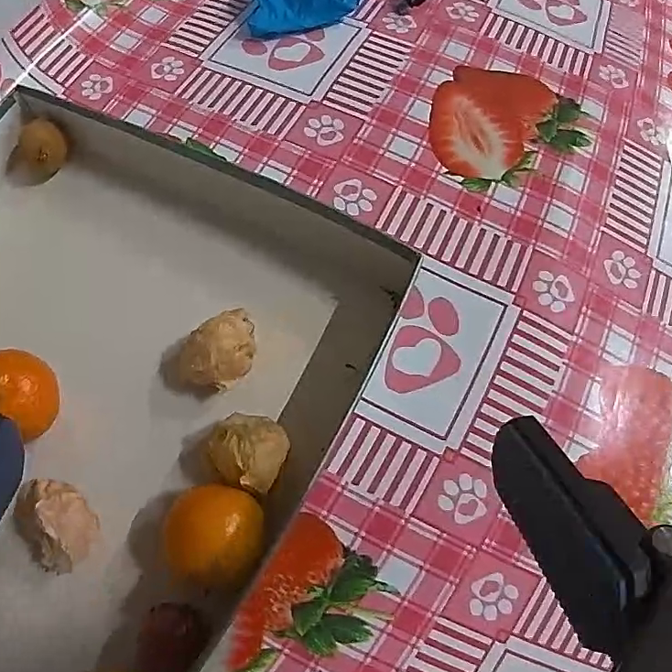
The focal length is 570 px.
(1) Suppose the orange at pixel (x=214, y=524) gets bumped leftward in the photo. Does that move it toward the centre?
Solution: no
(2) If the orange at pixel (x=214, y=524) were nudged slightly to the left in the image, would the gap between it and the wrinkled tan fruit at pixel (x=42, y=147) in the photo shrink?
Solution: yes
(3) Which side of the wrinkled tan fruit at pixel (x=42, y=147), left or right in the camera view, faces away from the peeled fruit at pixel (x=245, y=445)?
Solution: left
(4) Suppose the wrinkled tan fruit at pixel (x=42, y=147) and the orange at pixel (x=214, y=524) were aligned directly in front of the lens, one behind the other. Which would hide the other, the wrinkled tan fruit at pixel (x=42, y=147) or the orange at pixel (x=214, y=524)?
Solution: the orange
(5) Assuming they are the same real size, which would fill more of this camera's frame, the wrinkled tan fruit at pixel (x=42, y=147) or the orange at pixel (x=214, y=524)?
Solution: the orange
